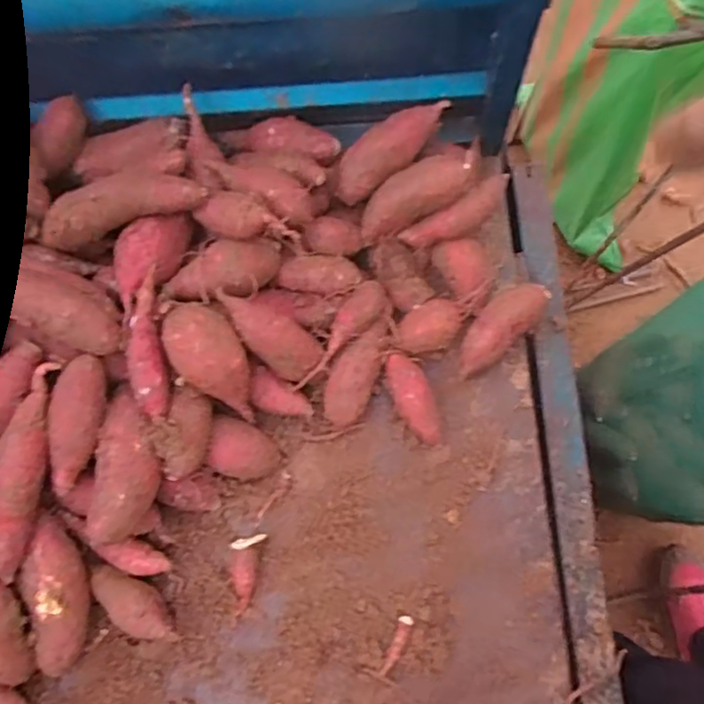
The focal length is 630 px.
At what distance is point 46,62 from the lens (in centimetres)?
56.5

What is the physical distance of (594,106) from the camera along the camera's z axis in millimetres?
873

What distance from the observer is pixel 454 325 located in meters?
0.61

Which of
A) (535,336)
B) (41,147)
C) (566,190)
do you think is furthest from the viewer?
(566,190)

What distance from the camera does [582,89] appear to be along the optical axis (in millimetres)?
880

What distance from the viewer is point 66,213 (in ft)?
1.86

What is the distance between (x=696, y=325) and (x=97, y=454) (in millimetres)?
826

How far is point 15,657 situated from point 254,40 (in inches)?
22.60

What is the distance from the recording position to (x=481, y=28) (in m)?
0.57

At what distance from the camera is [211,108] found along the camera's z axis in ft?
2.05

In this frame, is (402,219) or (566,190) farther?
(566,190)

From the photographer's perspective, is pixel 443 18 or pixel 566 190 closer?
pixel 443 18

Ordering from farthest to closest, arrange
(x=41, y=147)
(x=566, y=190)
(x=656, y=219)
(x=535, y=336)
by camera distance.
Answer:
1. (x=656, y=219)
2. (x=566, y=190)
3. (x=535, y=336)
4. (x=41, y=147)

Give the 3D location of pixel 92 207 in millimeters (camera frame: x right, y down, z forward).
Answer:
(-229, -127, 559)

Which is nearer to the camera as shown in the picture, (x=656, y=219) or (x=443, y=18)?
(x=443, y=18)

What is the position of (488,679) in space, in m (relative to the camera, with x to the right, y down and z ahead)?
(0.121, 0.289, 0.558)

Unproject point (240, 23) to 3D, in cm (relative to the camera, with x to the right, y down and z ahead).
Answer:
(-9.3, -27.6, 53.1)

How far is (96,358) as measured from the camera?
549 mm

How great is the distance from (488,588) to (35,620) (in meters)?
0.40

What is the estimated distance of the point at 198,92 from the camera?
24.11 inches

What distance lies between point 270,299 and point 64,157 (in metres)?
0.24

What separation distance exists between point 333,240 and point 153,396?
0.22m

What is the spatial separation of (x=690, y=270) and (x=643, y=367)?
43.0 cm
